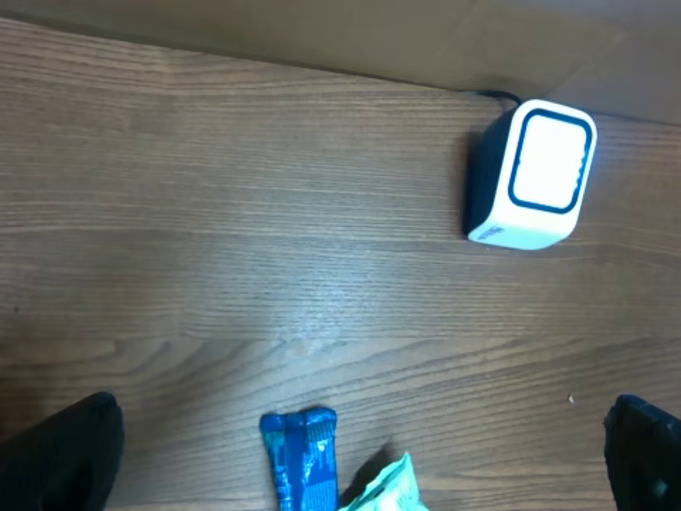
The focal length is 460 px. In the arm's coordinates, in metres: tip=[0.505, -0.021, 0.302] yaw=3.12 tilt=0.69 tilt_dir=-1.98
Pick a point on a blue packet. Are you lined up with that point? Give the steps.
Blue packet: at (297, 433)
Where the gripper would land if lowered straight down: (247, 358)
Error right in the picture ≈ 0.040 m
Error up in the picture ≈ -0.058 m
Picture right, in the arm's axes = (cos(yaw), sin(yaw)) = (cos(3.12), sin(3.12)) = (-1.000, 0.022)
Picture up, in the arm's axes = (-sin(yaw), cos(yaw)) = (-0.022, -1.000)
Move = error right * picture right + error up * picture up = 0.040 * (-1.000, 0.022) + (-0.058) * (-0.022, -1.000) = (-0.039, 0.059) m
Goal = tip + move = (0.505, -0.021) + (-0.039, 0.059) = (0.466, 0.038) m
Distance to move = sqrt((-0.039)^2 + 0.059^2) = 0.071 m
Lined up (within 0.02 m)? 0.071 >= 0.02, so no
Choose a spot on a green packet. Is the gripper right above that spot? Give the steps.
Green packet: at (399, 476)
Where the gripper would land if lowered straight down: (247, 358)
Error right in the picture ≈ 0.121 m
Error up in the picture ≈ -0.091 m
Picture right, in the arm's axes = (cos(yaw), sin(yaw)) = (cos(3.12), sin(3.12)) = (-1.000, 0.022)
Picture up, in the arm's axes = (-sin(yaw), cos(yaw)) = (-0.022, -1.000)
Move = error right * picture right + error up * picture up = 0.121 * (-1.000, 0.022) + (-0.091) * (-0.022, -1.000) = (-0.119, 0.094) m
Goal = tip + move = (0.505, -0.021) + (-0.119, 0.094) = (0.386, 0.073) m
Distance to move = sqrt((-0.119)^2 + 0.094^2) = 0.152 m
Lined up (within 0.02 m)? 0.152 >= 0.02, so no
